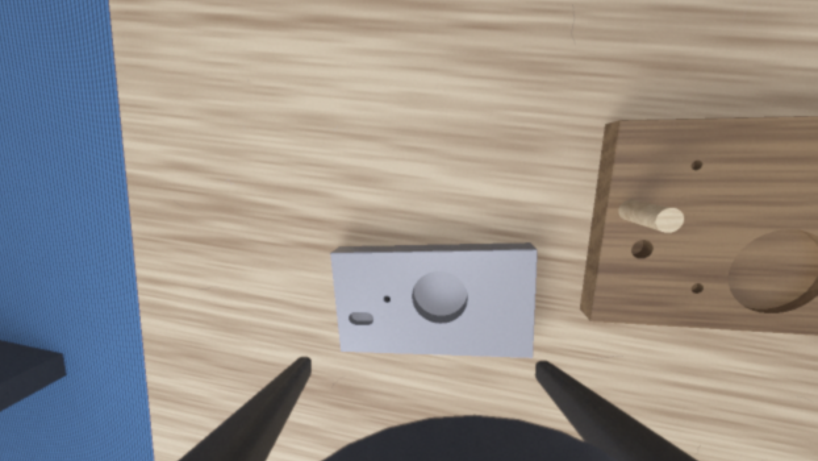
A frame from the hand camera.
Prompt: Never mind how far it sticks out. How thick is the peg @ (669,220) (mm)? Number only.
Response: 11

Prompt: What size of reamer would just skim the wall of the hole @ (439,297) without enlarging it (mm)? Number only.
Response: 35

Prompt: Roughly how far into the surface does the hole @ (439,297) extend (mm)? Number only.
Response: 12

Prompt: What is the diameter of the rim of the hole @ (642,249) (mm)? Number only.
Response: 11

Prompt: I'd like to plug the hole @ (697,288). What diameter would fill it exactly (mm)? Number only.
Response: 6

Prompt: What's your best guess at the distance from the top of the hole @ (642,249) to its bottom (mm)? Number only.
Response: 10

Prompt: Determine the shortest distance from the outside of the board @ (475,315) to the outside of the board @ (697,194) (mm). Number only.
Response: 32

